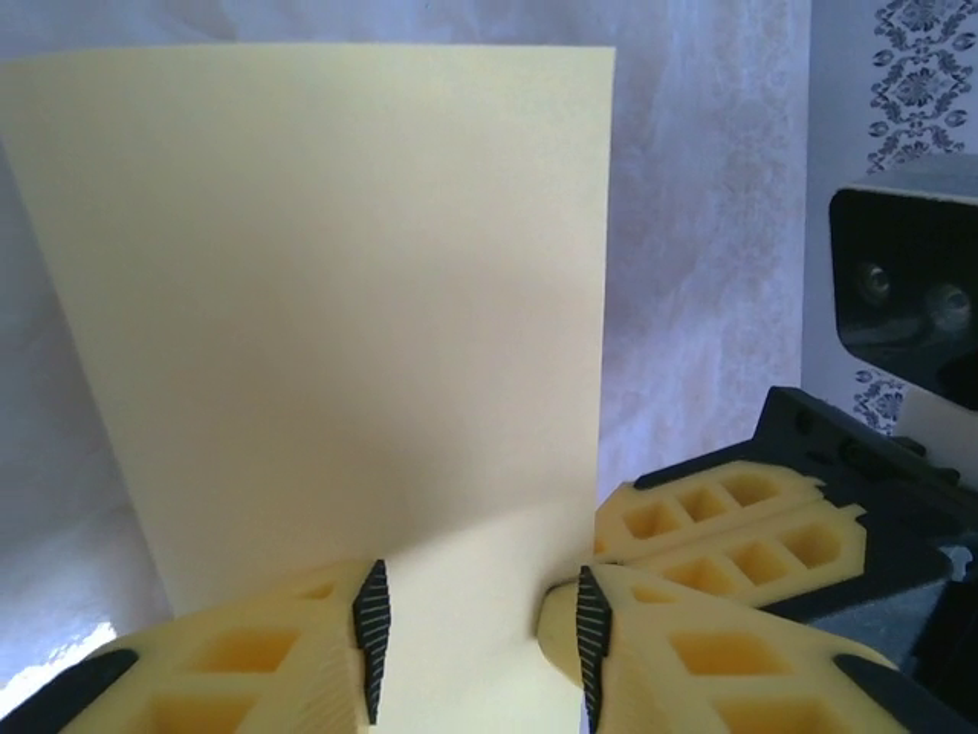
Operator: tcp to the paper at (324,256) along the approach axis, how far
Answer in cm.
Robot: 1.0 centimeters ahead.
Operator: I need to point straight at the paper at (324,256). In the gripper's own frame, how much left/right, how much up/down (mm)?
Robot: Shift 22 millimeters left and 50 millimeters up.
